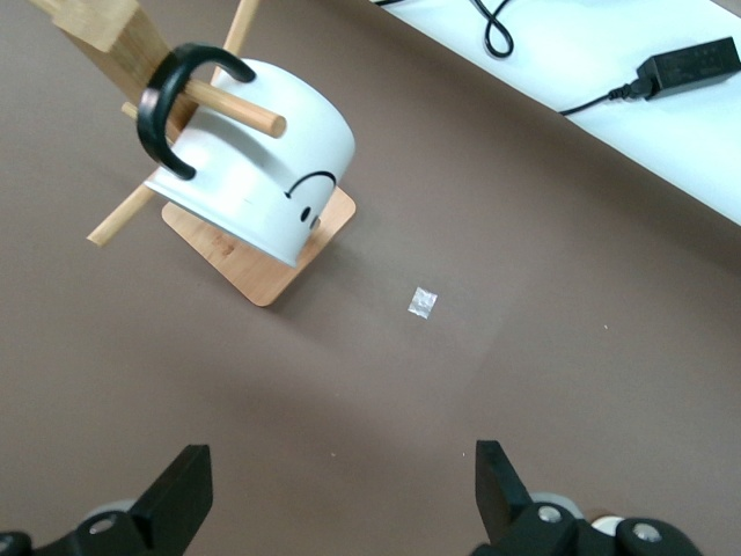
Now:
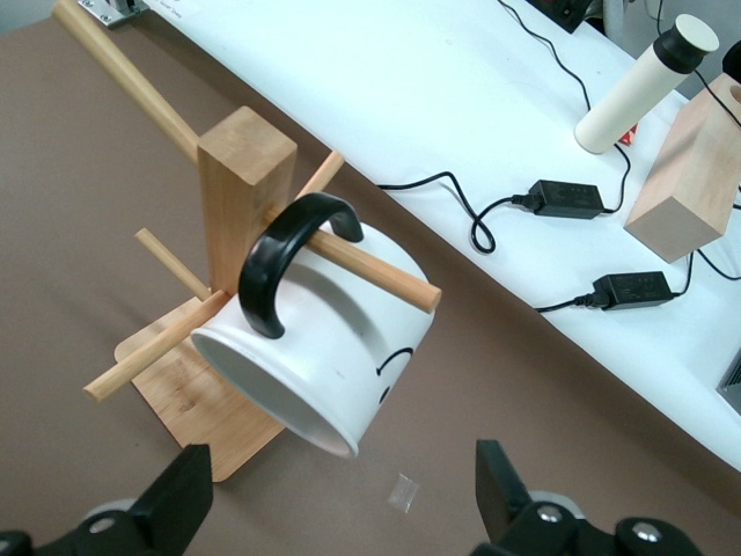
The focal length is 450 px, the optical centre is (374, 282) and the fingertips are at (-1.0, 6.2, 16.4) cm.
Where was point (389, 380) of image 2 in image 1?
[306, 201]
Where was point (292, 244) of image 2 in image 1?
[160, 98]
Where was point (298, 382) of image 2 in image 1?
[213, 213]
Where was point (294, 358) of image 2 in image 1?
[207, 194]
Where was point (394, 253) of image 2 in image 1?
[289, 86]
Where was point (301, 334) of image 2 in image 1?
[211, 172]
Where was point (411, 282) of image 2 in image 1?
[255, 112]
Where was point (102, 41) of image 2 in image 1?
out of view
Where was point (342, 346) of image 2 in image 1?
[246, 178]
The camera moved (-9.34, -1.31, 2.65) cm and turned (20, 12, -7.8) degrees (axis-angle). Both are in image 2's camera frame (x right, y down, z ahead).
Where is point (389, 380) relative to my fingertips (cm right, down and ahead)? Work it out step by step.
Match in image 1: (306, 201)
Lens distortion: small
Corrected for the turn = (306, 201) rotated by (-20, -12, 7.8) degrees = (206, 344)
Parallax in x = 206 − 389 = -183 px
Pixels from centre = 206 − 374 = -168 px
Depth = (focal length × move right − pixels from centre × move ahead) / parallax = (450 × (-9.34) − (-168) × 2.65) / (-183) = (-4203 − (-445.2)) / (-183) = -3757.8 / (-183) = 20.5 cm
Right of the camera = (x − centre x) × depth / focal length = (389 − 374) × 20.5 / 450 = 0.7 cm
Down from the camera = (y − centre y) × depth / focal length = (380 − 282) × 20.5 / 450 = 4.5 cm
Offset = (right, down, depth) − fingertips = (0.7, 4.5, 20.5) − (-1.0, 6.2, 16.4) = (1.7, -1.7, 4.1) cm
If I closed now, would that point be between the fingertips? no
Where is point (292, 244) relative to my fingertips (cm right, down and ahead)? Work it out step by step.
Match in image 1: (160, 98)
Lens distortion: small
Corrected for the turn = (160, 98) rotated by (-20, -12, 7.8) degrees = (75, 219)
Parallax in x = 75 − 292 = -217 px
Pixels from centre = 75 − 374 = -299 px
Depth = (focal length × move right − pixels from centre × move ahead) / parallax = (450 × (-9.34) − (-299) × 2.65) / (-217) = (-4203 − (-792.35)) / (-217) = -3410.65 / (-217) = 15.7 cm
Right of the camera = (x − centre x) × depth / focal length = (292 − 374) × 15.7 / 450 = -2.9 cm
Down from the camera = (y − centre y) × depth / focal length = (244 − 282) × 15.7 / 450 = -1.3 cm
Offset = (right, down, depth) − fingertips = (-2.9, -1.3, 15.7) − (-1.0, 6.2, 16.4) = (-1.9, -7.5, -0.7) cm
If I closed now, would that point be between the fingertips? no
